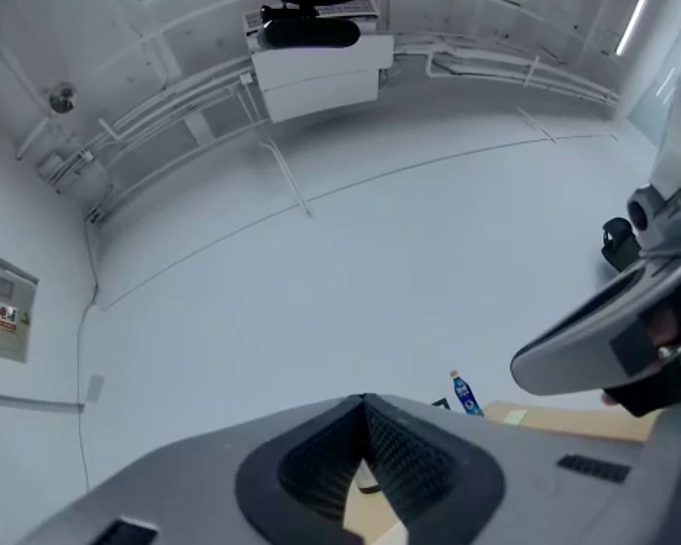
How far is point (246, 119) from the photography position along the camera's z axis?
64.14 inches

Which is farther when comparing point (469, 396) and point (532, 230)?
point (532, 230)

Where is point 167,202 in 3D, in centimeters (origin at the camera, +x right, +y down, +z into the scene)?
(-132.3, -55.2, 144.1)

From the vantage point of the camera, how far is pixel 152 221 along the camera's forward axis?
1.38 metres

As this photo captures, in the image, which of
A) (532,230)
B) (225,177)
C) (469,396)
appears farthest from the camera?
(225,177)

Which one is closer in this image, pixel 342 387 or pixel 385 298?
pixel 342 387

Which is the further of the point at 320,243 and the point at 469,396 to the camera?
the point at 320,243

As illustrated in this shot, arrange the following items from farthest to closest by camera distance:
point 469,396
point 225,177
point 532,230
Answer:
point 225,177 → point 532,230 → point 469,396

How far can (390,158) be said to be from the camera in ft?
4.64

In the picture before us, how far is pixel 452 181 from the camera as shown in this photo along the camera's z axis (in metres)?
1.28

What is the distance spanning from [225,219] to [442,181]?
1.37 meters

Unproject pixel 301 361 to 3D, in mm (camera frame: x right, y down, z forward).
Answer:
(-168, 377, 888)

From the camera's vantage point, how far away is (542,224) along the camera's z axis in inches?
43.08

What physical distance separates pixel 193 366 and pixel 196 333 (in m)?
0.16

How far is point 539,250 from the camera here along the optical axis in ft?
3.33

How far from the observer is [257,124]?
1525 mm

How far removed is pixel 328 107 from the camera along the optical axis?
1446 mm

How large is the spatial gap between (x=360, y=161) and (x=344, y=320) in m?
1.08

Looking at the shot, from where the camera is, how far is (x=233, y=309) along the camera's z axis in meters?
1.03

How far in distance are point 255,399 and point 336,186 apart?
1230mm

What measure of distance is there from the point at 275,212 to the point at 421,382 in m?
1.17

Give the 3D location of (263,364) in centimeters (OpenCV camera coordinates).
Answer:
(-34.0, 39.8, 89.4)

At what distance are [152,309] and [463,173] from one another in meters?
2.12
